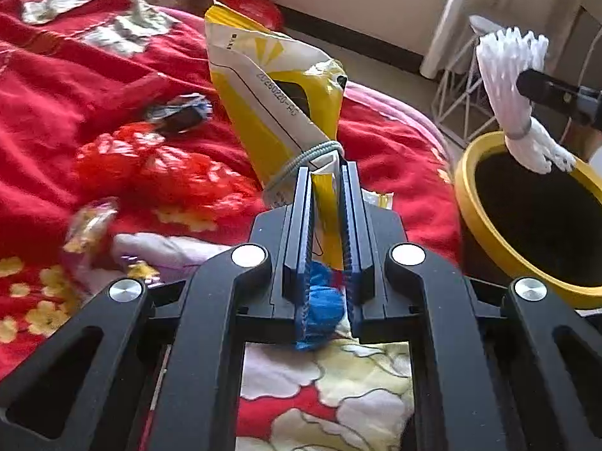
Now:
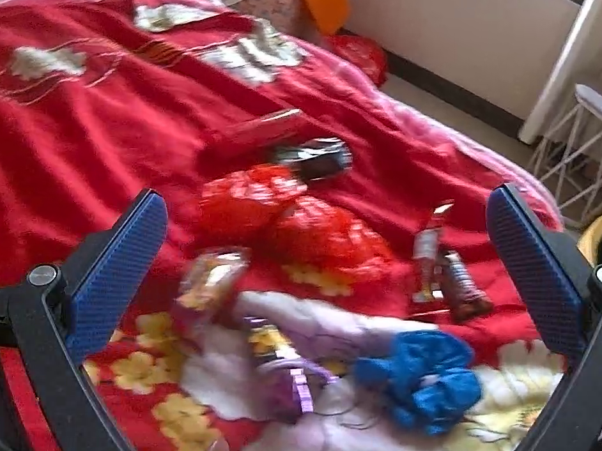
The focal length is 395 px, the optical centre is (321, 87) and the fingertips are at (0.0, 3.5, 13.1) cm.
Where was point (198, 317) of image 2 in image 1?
[79, 260]
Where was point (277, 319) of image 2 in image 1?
[147, 255]
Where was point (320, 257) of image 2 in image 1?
[182, 198]
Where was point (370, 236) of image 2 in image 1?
[231, 175]
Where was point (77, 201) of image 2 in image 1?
out of view
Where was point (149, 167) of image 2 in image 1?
[40, 144]
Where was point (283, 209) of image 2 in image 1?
[145, 159]
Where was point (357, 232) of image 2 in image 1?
[215, 173]
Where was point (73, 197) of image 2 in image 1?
out of view
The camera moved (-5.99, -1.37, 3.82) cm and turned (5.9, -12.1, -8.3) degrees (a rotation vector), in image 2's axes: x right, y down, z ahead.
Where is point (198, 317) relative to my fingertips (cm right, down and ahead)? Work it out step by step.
Match in image 1: (79, 260)
Lens distortion: too large to triangulate
Depth by eye: about 18.2 cm
Right of the camera: about -6.8 cm
Down from the camera: about 12.7 cm
Offset = (right, down, depth) - fingertips = (-6.8, 12.7, 18.2) - (0.0, 3.5, 13.1) = (-6.8, 9.2, 5.1) cm
Would the fingertips close on that exact spot? no
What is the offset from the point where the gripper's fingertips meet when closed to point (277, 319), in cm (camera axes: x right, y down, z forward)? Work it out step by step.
Match in image 1: (147, 255)
Lens distortion: too large to triangulate
Depth by eye: about 20.8 cm
Right of the camera: about -2.7 cm
Down from the camera: about 14.0 cm
Offset = (right, down, depth) - fingertips = (-2.7, 14.0, 20.8) - (0.0, 3.5, 13.1) = (-2.7, 10.5, 7.7) cm
Would the fingertips close on that exact spot? no
